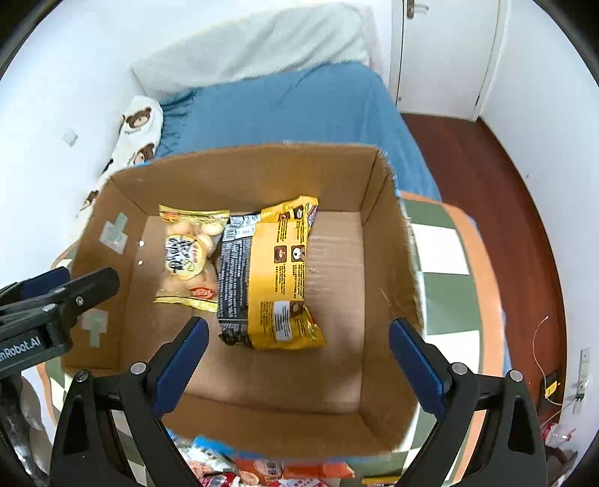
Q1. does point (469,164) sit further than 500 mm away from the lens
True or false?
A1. True

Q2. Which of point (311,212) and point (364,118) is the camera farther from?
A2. Point (364,118) is farther.

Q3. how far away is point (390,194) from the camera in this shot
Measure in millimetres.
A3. Close to 175 mm.

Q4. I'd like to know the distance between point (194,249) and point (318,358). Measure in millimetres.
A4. My estimate is 168 mm.

